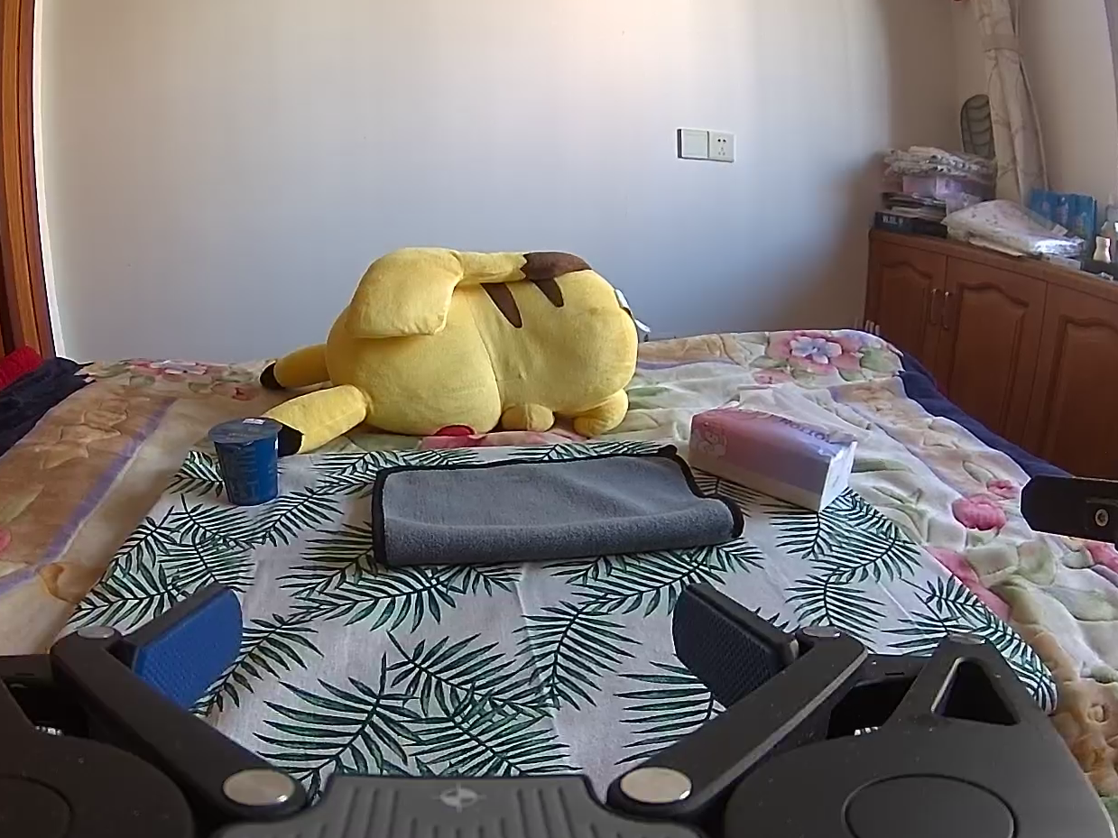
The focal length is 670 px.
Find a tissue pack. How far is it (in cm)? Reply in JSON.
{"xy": [772, 455], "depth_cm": 56.8}
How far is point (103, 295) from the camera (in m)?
1.709
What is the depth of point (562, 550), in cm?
48.9
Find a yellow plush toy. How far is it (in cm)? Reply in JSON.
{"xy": [484, 352], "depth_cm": 77.4}
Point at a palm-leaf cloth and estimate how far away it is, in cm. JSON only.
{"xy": [438, 676], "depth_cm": 36.9}
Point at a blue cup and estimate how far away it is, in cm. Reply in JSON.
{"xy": [246, 460], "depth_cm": 56.2}
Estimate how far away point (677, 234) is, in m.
1.716
